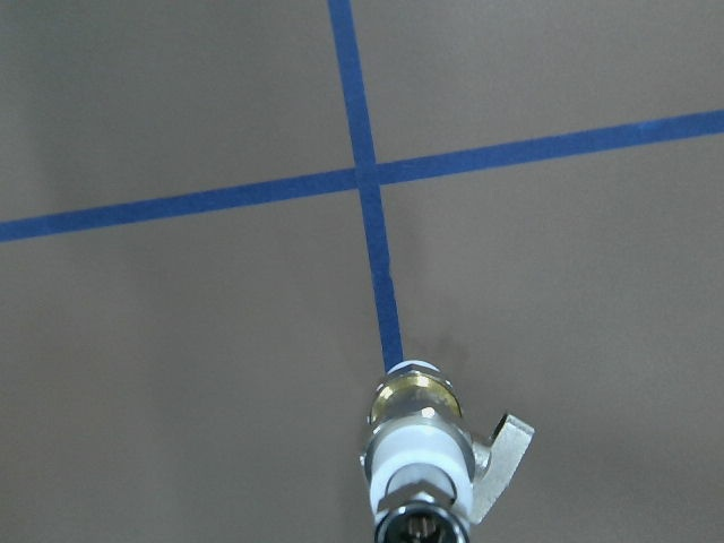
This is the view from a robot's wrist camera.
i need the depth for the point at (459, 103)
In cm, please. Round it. 24
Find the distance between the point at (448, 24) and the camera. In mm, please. 233
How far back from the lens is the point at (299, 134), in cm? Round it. 25
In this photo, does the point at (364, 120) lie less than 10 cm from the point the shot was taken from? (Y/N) N
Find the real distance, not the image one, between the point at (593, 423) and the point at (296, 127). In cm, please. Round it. 20
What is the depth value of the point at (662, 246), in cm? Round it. 24
